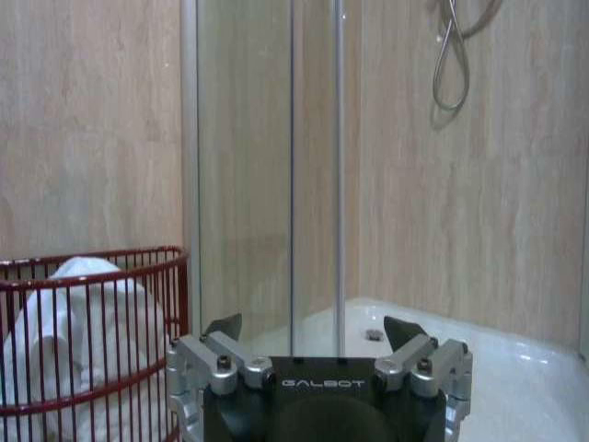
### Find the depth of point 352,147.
Looks like 135.2cm.

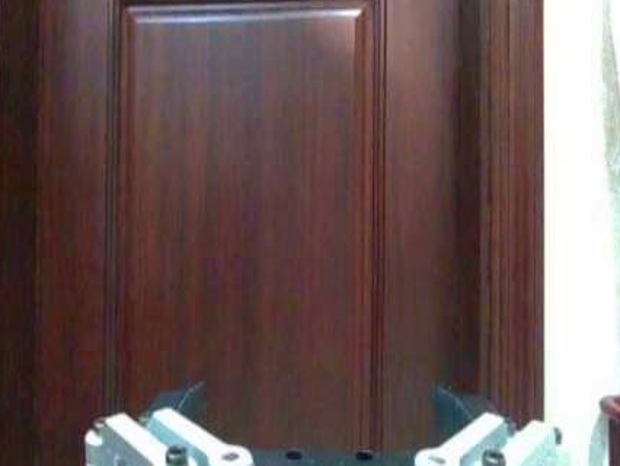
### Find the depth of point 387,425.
Looks like 72.1cm.

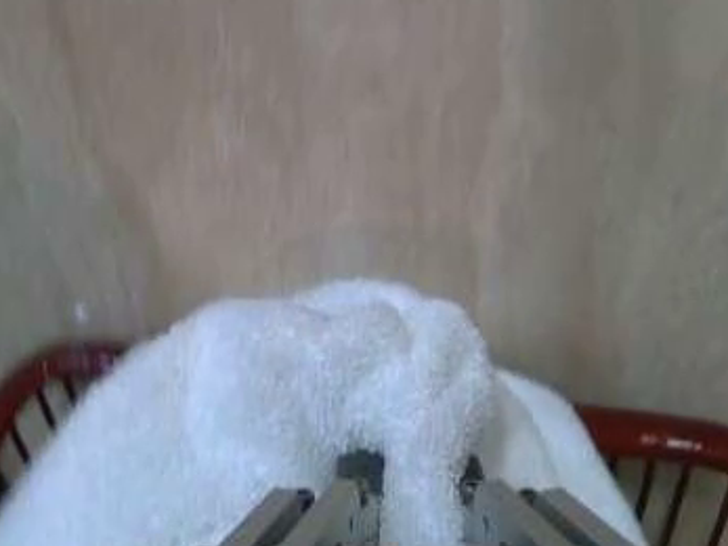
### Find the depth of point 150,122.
Looks like 27.4cm.

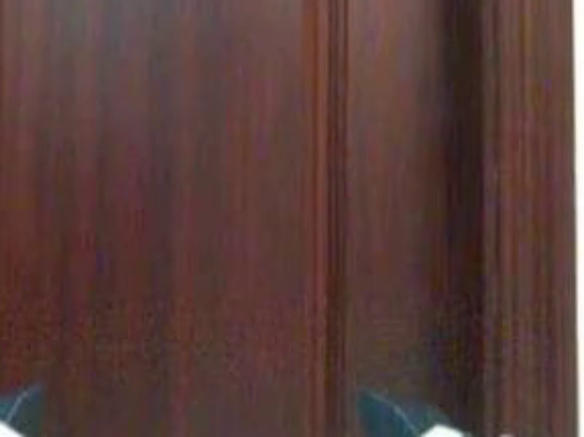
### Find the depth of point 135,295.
Looks like 73.9cm.

